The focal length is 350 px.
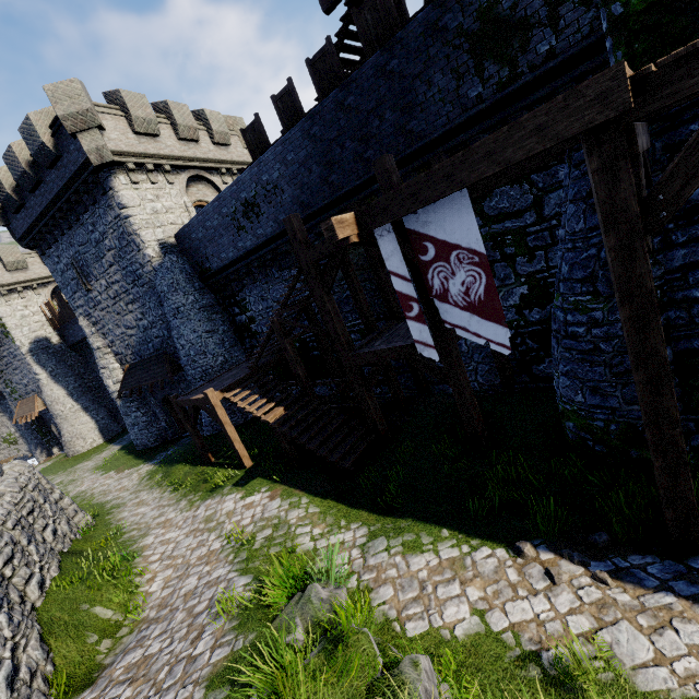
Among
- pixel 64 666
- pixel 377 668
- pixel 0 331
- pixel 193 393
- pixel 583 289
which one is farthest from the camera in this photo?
pixel 0 331

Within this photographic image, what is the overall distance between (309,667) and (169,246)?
18.3 metres

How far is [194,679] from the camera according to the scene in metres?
4.86

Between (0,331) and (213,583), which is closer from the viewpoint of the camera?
(213,583)

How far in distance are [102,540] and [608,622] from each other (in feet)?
44.0

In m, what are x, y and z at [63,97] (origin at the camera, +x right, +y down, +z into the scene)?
(-11.82, -10.42, 14.47)

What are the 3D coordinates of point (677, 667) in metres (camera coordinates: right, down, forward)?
(3.50, 3.39, 3.72)

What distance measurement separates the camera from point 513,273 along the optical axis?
990cm

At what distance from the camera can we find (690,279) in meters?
5.25

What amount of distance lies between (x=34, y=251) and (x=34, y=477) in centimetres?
2634

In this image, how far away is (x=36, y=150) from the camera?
1598cm

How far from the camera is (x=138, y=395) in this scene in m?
20.1

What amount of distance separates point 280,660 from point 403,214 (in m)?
6.13

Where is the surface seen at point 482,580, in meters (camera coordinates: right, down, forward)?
(2.03, 3.54, 5.36)

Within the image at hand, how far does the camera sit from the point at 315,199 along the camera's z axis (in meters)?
12.1

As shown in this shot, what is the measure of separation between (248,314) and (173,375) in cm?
519

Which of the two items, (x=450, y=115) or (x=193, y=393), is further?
(x=193, y=393)

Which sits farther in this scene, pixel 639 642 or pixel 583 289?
pixel 583 289

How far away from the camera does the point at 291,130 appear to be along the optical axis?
37.7 ft

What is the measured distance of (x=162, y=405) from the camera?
2145 cm

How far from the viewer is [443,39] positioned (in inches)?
322

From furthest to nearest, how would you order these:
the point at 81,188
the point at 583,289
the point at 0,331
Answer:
the point at 0,331
the point at 81,188
the point at 583,289

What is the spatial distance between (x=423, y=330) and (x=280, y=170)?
9357 millimetres
